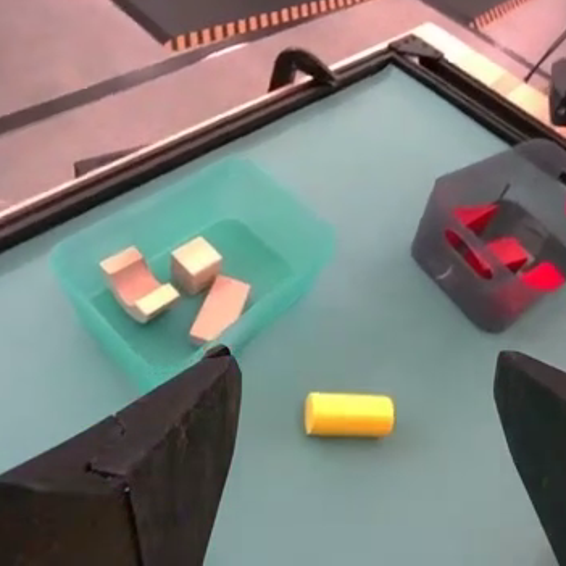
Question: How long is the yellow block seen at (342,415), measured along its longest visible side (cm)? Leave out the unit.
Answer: 6.5

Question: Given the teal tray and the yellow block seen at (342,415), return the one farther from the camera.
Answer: teal tray

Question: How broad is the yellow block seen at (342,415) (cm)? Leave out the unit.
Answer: 2.9

